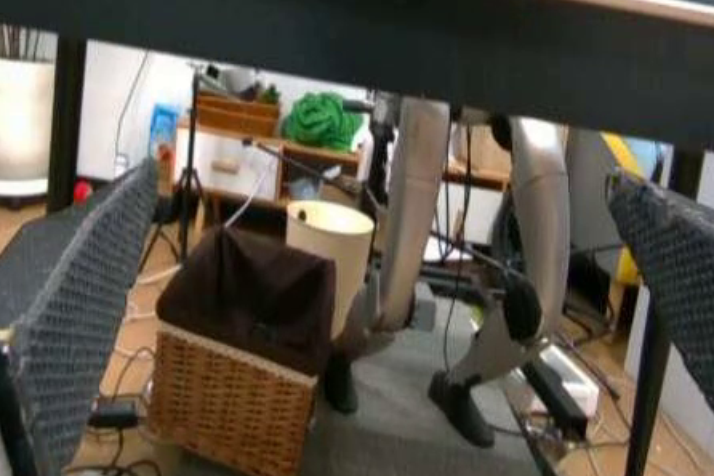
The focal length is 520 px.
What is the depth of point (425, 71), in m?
0.221
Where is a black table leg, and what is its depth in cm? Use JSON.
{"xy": [68, 95], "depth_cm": 90.6}
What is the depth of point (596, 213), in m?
2.208
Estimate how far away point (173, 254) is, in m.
2.124
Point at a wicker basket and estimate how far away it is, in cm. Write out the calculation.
Location: (236, 407)
Edge pixels: (154, 379), (304, 435)
Size in pixels = sqrt((304 - 154)**2 + (435 - 379)**2) = 160 px
Real size ~ 29.2 cm
Depth = focal length * real size / size in pixels = 520 * 29.2 / 160 = 94.9 cm
